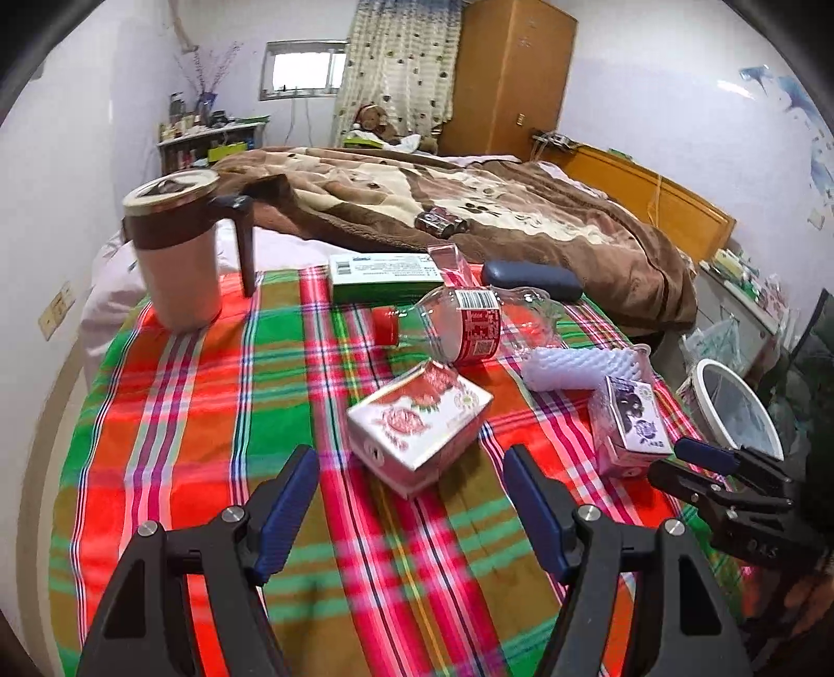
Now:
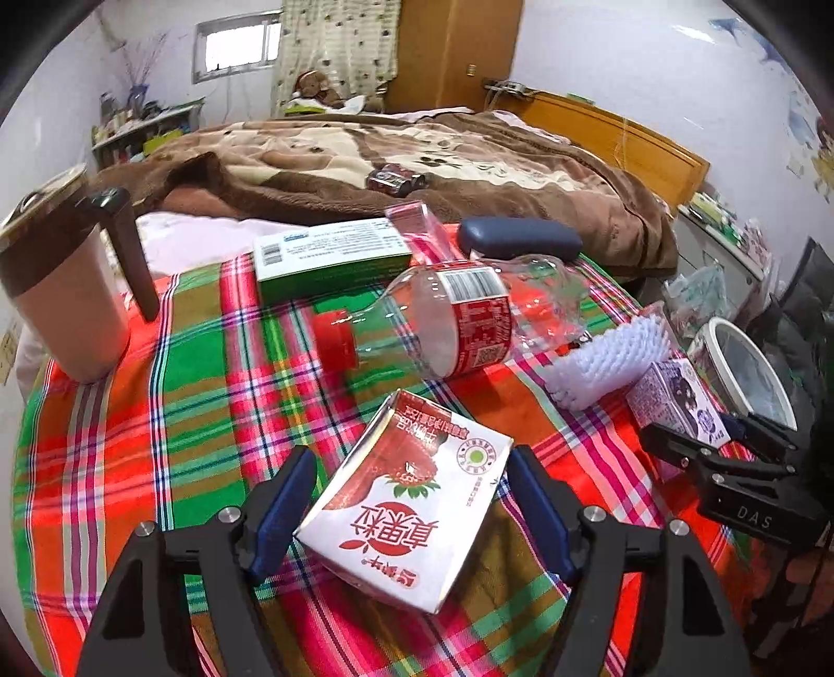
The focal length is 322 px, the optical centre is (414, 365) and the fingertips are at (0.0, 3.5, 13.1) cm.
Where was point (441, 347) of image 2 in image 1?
[452, 339]
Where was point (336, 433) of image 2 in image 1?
[376, 384]
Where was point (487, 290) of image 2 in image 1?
[485, 304]
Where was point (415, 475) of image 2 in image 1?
[426, 400]
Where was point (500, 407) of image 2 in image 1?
[489, 384]
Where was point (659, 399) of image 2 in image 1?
[603, 402]
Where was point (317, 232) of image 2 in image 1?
[376, 257]
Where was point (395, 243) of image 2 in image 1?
[432, 273]
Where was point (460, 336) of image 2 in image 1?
[464, 330]
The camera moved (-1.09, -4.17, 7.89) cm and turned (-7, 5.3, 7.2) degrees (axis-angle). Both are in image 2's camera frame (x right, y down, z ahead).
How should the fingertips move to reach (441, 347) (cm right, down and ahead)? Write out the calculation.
In image 1: (452, 339)
Lens distortion: small
Corrected for the turn = (452, 339) rotated by (7, -5.3, -7.2) degrees = (416, 296)
Parallax in y = 296 - 347 = -51 px
Pixels from centre = 296 - 365 = -69 px
Depth = (focal length * move down - pixels from centre * move ahead) / parallax = (322 * (-4.17) - (-69) * 7.89) / (-51) = (-1342.74 - (-544.41)) / (-51) = -798.33 / (-51) = 15.7 cm
Right of the camera = (x - centre x) * depth / focal length = (441 - 414) * 15.7 / 322 = 1.3 cm
Down from the camera = (y - centre y) * depth / focal length = (347 - 365) * 15.7 / 322 = -0.9 cm
Offset = (right, down, depth) - fingertips = (1.3, -0.9, 15.7) - (0.0, 3.5, 13.1) = (1.3, -4.4, 2.6) cm
If I closed now, would that point be between the fingertips? no
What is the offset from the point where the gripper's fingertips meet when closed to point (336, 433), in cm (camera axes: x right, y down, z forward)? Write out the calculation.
In image 1: (376, 384)
Lens distortion: small
Corrected for the turn = (376, 384) rotated by (7, -5.3, -7.2) degrees = (346, 351)
Parallax in y = 351 - 433 = -82 px
Pixels from centre = 351 - 365 = -14 px
Depth = (focal length * move down - pixels from centre * move ahead) / parallax = (322 * (-4.17) - (-14) * 7.89) / (-82) = (-1342.74 - (-110.46)) / (-82) = -1232.28 / (-82) = 15.0 cm
Right of the camera: about -3.8 cm
Down from the camera: about 3.3 cm
Offset = (right, down, depth) - fingertips = (-3.8, 3.3, 15.0) - (0.0, 3.5, 13.1) = (-3.8, -0.2, 1.9) cm
If I closed now, would that point be between the fingertips? no
